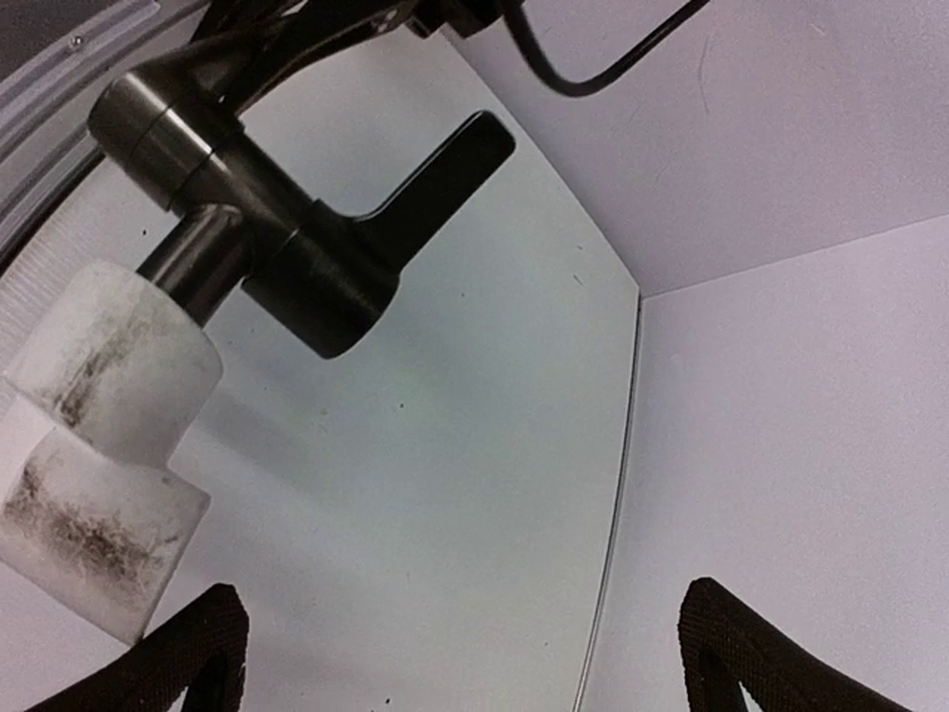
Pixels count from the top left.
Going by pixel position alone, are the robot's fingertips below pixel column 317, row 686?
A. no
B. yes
A
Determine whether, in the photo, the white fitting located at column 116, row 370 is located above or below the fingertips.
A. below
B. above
B
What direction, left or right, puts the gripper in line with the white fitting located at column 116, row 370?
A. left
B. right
A
